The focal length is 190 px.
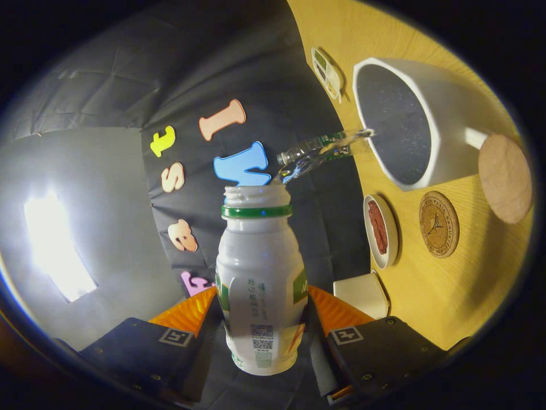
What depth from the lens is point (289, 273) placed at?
9.2cm

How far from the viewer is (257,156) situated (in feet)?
2.574

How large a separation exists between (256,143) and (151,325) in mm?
814

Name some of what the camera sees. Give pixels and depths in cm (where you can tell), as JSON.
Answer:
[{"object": "white block", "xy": [362, 293], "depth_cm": 39.2}, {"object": "plain cork coaster", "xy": [505, 177]}, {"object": "bright light", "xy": [54, 245]}, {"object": "white bottle", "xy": [259, 267], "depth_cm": 8.8}, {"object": "round printed coaster", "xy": [438, 224]}, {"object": "white octagonal cup", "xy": [455, 136]}]

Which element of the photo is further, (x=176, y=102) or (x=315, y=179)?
(x=176, y=102)

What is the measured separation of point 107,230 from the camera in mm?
1005

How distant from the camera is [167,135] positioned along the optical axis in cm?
96.6

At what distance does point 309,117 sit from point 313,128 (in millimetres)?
60

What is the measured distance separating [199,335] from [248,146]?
82.1cm

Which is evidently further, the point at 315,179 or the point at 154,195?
the point at 154,195

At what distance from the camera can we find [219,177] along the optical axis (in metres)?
0.866

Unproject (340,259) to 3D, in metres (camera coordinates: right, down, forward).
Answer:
(0.282, 0.256, 0.704)

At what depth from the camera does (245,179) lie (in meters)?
0.818

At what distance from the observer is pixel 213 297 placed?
10.7 centimetres

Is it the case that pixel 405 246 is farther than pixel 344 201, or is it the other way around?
pixel 344 201

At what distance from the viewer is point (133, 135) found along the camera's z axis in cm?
117.4

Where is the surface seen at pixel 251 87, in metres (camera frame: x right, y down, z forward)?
(-0.099, -0.667, 0.742)

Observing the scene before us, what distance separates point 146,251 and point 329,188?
1514 millimetres
